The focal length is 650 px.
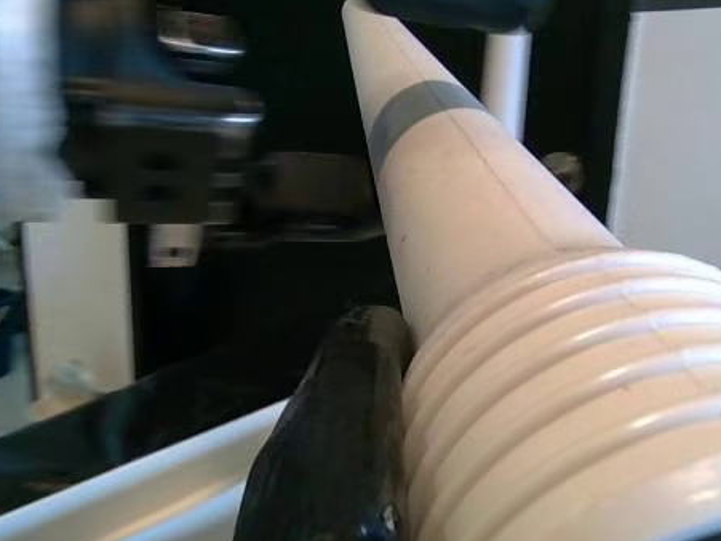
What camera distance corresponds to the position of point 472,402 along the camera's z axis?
65mm

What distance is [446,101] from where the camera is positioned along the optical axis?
0.459 ft

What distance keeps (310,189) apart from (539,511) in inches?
4.79

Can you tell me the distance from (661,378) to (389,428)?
0.091ft

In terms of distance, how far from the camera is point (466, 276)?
0.276 ft

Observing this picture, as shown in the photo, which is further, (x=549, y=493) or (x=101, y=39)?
(x=101, y=39)

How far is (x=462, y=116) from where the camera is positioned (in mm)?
130

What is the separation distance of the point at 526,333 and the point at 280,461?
2.8cm

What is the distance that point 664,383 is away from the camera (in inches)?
2.53

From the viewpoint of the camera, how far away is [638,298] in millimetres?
64

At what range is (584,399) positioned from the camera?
2.53 inches

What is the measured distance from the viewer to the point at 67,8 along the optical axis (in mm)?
113

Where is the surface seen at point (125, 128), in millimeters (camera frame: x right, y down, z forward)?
(-43, -26, 118)

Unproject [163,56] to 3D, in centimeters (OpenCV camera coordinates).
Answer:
(-3.8, -4.1, 12.4)

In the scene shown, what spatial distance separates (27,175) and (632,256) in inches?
4.11

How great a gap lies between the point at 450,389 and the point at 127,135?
8.3 cm

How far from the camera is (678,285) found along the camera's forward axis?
6.6 cm

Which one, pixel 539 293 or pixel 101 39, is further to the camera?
pixel 101 39

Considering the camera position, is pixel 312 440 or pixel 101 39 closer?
pixel 312 440

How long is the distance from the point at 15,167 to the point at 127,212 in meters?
0.022

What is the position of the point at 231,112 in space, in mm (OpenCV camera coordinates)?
(-25, -30, 124)
